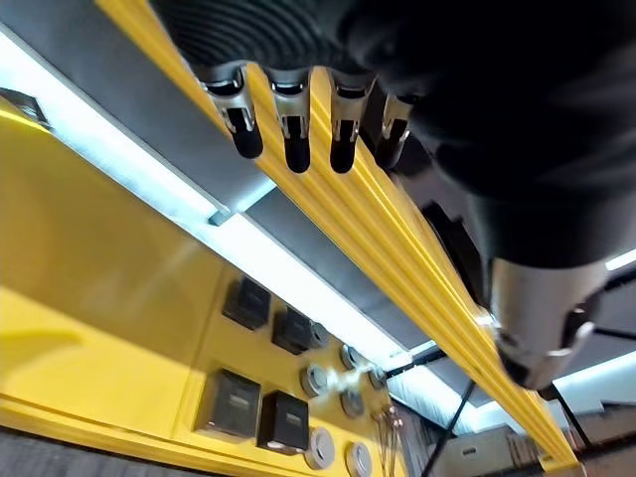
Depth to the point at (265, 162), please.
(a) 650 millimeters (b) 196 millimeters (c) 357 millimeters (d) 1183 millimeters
b
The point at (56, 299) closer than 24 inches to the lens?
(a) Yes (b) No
a
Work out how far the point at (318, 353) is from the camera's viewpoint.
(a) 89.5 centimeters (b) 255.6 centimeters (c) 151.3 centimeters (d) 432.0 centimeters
a
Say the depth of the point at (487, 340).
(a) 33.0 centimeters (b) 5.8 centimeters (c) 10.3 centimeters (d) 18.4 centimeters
a
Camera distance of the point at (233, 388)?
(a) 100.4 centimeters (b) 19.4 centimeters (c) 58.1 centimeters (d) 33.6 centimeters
c
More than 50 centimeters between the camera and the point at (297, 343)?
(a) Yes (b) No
a
